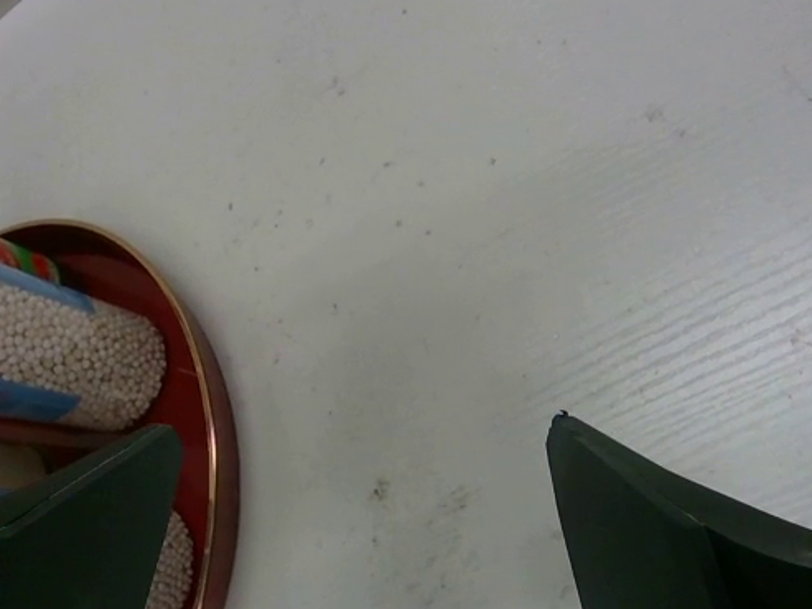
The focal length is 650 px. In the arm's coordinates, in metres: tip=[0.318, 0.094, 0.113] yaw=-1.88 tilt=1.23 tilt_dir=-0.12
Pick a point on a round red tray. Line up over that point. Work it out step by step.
Round red tray: at (101, 264)
Going straight down, the gripper lands at: (495, 476)
Gap right in the image ≈ -0.202 m
Gap up in the image ≈ 0.123 m
Image right, in the arm's axes = (cos(yaw), sin(yaw)) = (cos(-1.88), sin(-1.88)) = (-0.304, -0.953)
Image up, in the arm's axes = (-sin(yaw), cos(yaw)) = (0.953, -0.304)
Move = gap right × image right + gap up × image up = -0.202 × (-0.304, -0.953) + 0.123 × (0.953, -0.304) = (0.179, 0.155) m
New position = tip + move = (0.318, 0.094) + (0.179, 0.155) = (0.497, 0.249) m
Distance to move = √(0.179² + 0.155²) = 0.237 m
Lined up to begin with (within 0.02 m)? 0.237 ≥ 0.02, so no
